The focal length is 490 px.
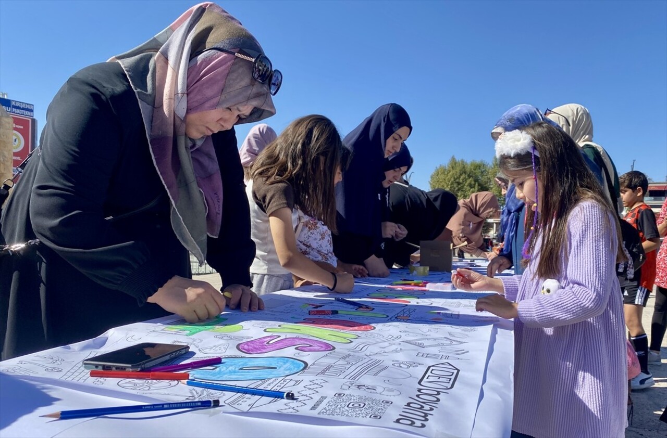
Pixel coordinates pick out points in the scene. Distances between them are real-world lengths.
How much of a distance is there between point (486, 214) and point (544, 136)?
364 centimetres

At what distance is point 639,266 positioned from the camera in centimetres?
310

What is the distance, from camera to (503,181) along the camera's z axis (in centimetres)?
359

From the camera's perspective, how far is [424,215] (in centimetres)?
410

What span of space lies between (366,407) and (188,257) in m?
1.09

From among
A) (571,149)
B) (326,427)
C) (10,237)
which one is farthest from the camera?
(571,149)

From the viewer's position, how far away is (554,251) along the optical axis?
1.44 m

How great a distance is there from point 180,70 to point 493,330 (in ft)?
3.67

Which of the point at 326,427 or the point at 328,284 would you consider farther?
the point at 328,284

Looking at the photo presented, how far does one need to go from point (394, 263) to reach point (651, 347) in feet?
8.48

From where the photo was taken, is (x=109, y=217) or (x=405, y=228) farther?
(x=405, y=228)

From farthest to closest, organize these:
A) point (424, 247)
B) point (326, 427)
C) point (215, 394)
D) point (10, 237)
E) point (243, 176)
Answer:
point (424, 247)
point (243, 176)
point (10, 237)
point (215, 394)
point (326, 427)

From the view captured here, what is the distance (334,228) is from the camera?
2396mm

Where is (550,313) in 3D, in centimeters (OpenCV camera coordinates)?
(58, 26, 131)

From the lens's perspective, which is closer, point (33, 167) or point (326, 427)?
point (326, 427)

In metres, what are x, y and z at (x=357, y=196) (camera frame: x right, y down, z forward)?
(0.15, -0.14, 2.98)

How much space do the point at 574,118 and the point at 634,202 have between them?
2051mm

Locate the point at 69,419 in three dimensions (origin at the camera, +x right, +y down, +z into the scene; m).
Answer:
(-0.32, 0.24, 0.59)

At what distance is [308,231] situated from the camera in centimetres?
231

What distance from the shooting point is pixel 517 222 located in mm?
3029

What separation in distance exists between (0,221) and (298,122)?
1.31 metres

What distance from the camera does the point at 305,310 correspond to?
1.53 metres

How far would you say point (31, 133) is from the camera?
582 inches
